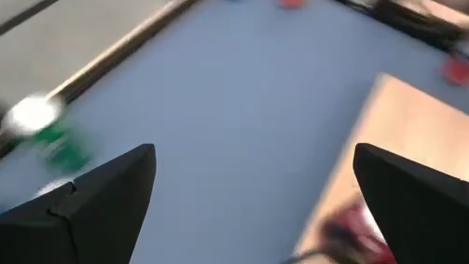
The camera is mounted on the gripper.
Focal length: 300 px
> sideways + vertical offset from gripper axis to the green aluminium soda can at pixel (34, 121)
0.24 metres to the left, then 0.08 metres down
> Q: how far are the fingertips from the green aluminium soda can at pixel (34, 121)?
0.34 metres
